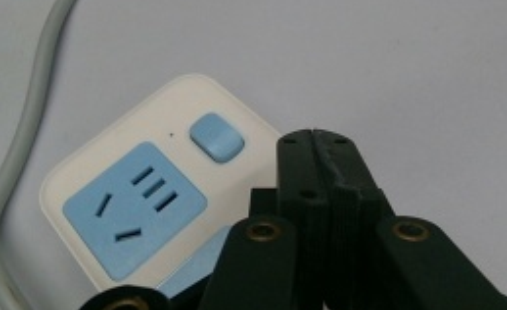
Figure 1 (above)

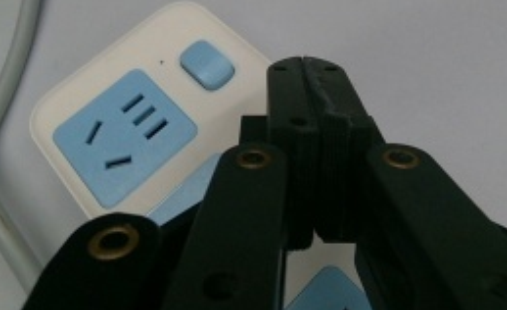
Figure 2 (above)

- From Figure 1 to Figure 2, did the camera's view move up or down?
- down
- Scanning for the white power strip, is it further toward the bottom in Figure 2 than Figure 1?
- no
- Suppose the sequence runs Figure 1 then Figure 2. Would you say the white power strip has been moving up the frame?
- yes
